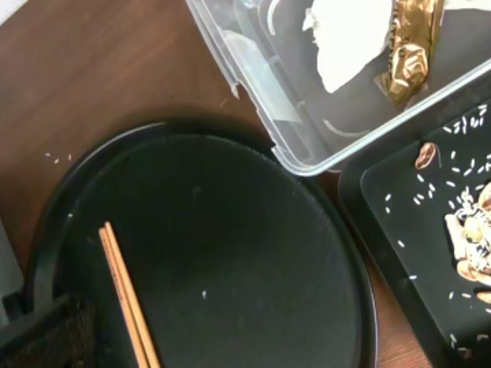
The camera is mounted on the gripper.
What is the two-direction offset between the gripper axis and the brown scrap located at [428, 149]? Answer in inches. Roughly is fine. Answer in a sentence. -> In the end effector's frame, pointing the fingers straight at the brown scrap located at [428, 149] calls for a shift of 4 in to the right and 3 in down.
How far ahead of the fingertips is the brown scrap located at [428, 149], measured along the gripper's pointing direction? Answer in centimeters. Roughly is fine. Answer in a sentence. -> Counting only the direction the gripper points, the brown scrap located at [428, 149] is ahead of the jaw tips by 25 cm.
